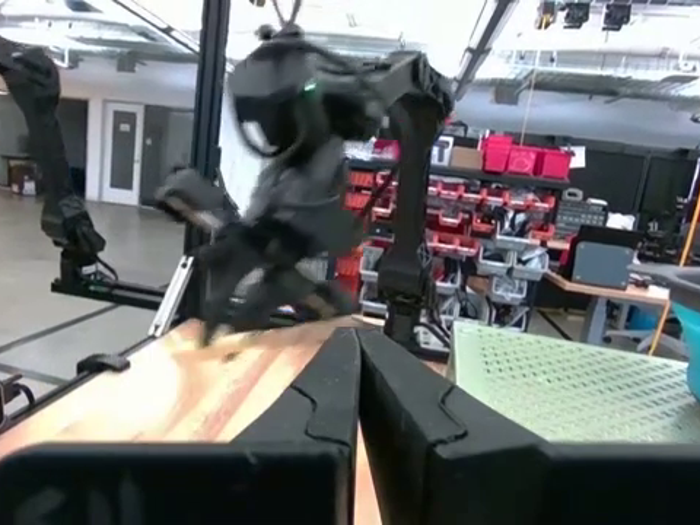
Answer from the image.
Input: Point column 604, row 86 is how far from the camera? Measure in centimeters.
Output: Somewhere near 451 cm.
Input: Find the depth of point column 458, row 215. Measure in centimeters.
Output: Estimated at 228 cm.
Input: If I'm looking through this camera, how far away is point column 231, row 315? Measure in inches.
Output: Roughly 14 in.
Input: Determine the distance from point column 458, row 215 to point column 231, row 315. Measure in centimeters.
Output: approx 204 cm
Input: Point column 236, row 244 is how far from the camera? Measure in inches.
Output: 13 in, roughly.
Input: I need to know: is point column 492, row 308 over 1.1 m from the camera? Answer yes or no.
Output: Yes
